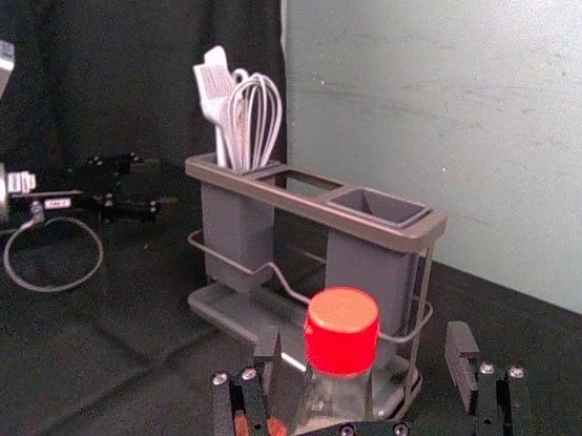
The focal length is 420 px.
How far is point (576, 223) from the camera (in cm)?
72.0
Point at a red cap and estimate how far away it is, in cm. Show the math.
Location: (341, 319)
Endpoints: (341, 287), (341, 374)
Size in pixels = 374 − 287 = 87 px
Actual size ≈ 3.4 cm
Distance = focal length × actual size ÷ size in pixels = 420 × 3.4 ÷ 87 = 16.4 cm
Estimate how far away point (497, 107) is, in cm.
75.2
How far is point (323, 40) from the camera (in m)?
0.94
